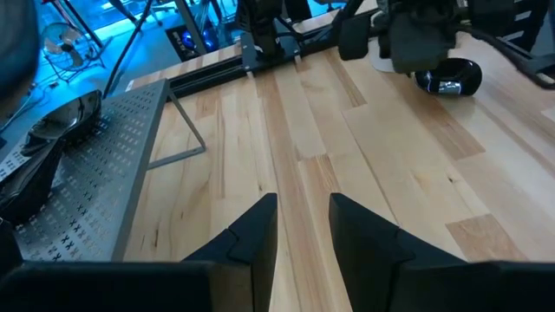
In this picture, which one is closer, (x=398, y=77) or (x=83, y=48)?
(x=398, y=77)

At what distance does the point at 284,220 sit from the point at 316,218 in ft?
0.129

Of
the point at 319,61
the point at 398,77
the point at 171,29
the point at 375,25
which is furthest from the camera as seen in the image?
the point at 171,29

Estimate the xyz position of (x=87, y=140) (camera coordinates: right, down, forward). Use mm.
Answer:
(-228, -22, 330)

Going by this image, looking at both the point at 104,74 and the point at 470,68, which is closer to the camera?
the point at 470,68

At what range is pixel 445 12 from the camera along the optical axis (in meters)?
0.291

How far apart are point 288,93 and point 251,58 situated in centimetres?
14.8

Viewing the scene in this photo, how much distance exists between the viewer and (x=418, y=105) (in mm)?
412

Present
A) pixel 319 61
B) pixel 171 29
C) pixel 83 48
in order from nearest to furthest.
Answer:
pixel 319 61 < pixel 171 29 < pixel 83 48

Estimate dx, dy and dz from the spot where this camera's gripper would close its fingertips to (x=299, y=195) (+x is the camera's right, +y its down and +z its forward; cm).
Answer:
(1.6, 2.8, 25.3)

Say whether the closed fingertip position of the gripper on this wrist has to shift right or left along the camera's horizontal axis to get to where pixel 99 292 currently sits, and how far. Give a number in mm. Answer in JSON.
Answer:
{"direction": "left", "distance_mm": 33}

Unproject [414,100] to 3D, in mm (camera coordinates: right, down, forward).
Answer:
(203, -89, 422)

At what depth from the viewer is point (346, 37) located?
369 mm

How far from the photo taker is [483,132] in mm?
349

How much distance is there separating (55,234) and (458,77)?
0.499 meters

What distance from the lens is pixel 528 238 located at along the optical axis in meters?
0.257

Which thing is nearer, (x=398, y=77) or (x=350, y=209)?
(x=350, y=209)

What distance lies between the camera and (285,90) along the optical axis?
0.534 meters

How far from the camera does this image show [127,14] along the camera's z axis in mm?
3698

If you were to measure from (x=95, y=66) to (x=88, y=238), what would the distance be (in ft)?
13.666

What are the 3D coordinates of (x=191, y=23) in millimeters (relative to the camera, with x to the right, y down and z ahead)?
(-580, -890, 1837)

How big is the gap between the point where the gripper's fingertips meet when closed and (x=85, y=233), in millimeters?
209

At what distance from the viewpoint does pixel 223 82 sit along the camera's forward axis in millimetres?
622

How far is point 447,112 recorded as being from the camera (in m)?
0.388

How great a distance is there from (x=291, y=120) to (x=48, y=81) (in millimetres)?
4285

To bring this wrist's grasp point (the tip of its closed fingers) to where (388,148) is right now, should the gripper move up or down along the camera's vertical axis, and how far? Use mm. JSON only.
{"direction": "up", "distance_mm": 33}

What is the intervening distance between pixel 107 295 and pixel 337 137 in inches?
15.60
